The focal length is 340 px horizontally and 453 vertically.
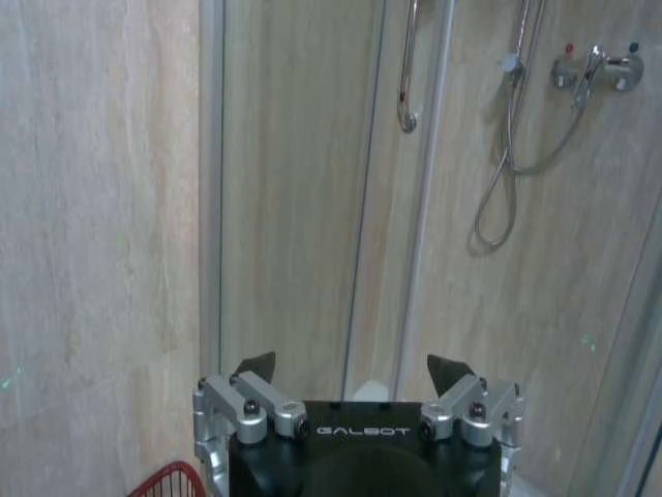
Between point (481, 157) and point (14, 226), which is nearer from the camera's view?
point (14, 226)

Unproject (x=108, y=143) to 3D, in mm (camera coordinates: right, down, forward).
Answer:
(-392, -141, 572)

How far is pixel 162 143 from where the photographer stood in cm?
63.2

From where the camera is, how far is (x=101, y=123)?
1.839 ft

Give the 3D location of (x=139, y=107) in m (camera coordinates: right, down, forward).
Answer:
(-0.351, -0.194, 0.593)

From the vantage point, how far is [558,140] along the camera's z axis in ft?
2.28

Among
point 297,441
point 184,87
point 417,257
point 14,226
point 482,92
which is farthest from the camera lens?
point 417,257

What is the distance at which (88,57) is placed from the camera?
52.9 centimetres

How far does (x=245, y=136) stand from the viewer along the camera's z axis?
694 mm

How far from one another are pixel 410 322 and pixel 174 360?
0.57m

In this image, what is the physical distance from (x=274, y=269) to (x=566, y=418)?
27.32 inches

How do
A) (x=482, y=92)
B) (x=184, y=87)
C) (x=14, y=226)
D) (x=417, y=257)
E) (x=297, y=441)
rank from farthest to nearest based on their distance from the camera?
(x=417, y=257) → (x=482, y=92) → (x=184, y=87) → (x=14, y=226) → (x=297, y=441)

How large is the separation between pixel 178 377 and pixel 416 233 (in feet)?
2.04

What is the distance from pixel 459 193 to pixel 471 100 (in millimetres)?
156

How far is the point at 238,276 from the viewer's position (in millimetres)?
751

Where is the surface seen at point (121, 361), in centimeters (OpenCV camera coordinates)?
(-42.9, 16.0, 66.6)

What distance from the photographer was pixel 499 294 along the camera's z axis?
76.9 cm

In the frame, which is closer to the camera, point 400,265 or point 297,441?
point 297,441

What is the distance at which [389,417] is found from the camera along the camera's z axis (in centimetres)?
14.1

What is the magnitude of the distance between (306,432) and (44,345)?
660mm

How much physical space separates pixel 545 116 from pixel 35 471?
43.28 inches

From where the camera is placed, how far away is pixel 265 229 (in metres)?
0.75

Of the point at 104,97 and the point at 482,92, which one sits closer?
the point at 104,97
